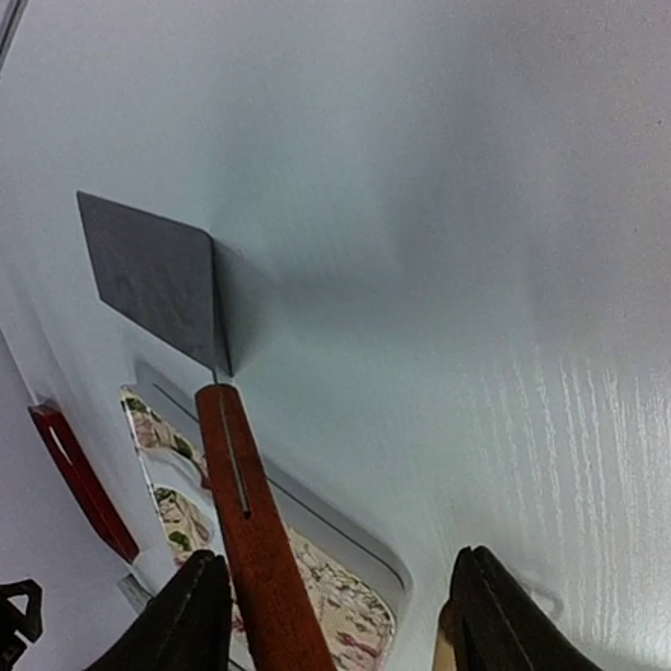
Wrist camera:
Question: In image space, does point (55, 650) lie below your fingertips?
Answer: yes

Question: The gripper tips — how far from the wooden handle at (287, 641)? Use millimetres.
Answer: 22 mm

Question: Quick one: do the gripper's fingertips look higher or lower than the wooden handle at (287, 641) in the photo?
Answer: higher

